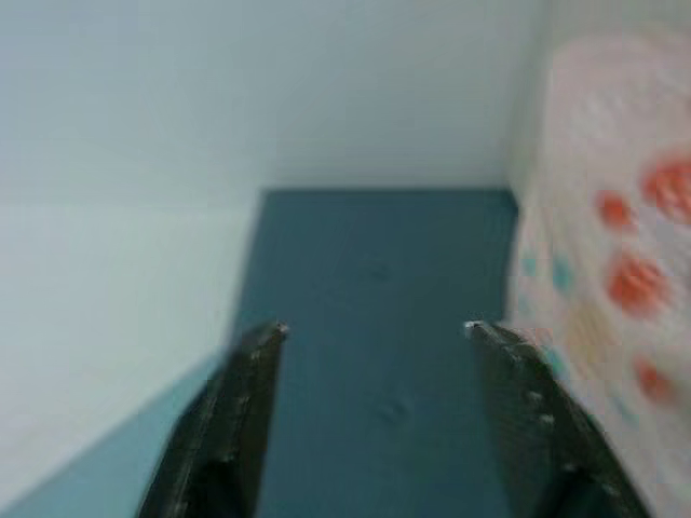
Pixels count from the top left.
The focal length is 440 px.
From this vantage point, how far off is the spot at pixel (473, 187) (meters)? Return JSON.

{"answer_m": 0.880}

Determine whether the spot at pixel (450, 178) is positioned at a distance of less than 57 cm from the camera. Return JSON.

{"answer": false}

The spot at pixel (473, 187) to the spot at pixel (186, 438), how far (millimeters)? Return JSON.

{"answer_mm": 870}

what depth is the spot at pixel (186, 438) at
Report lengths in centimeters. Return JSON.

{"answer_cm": 7.1}

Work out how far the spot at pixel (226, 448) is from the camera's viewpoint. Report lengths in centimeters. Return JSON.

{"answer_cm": 6.8}

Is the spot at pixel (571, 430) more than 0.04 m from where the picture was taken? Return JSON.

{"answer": true}

